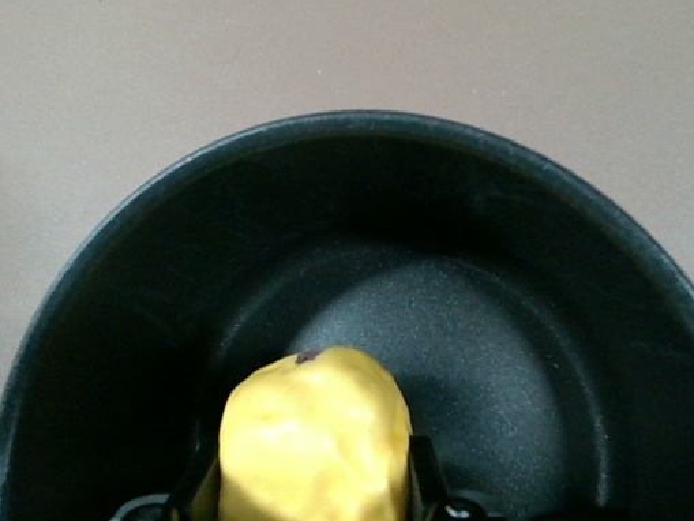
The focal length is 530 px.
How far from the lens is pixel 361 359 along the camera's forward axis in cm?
15.2

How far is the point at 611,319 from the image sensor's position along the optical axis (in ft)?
0.453

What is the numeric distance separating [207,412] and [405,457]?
90 millimetres

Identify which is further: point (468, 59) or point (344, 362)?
point (468, 59)

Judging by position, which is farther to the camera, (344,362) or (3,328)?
(3,328)

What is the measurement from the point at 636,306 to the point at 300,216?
100mm

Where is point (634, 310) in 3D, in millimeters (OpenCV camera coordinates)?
(66, 12, 120)

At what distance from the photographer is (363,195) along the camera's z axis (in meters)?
0.159

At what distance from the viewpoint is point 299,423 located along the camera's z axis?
0.134 meters

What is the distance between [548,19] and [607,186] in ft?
0.243

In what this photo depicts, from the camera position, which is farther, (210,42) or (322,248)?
(210,42)

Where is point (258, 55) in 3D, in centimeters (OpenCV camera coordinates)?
(-4.0, -9.3, 24.1)

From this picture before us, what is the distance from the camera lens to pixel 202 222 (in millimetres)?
153

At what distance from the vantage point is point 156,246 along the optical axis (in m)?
0.149

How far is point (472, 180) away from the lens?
0.131 m

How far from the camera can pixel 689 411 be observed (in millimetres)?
112

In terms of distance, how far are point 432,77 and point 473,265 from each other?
0.276ft

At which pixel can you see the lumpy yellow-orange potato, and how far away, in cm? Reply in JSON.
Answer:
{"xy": [311, 476], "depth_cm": 13.1}
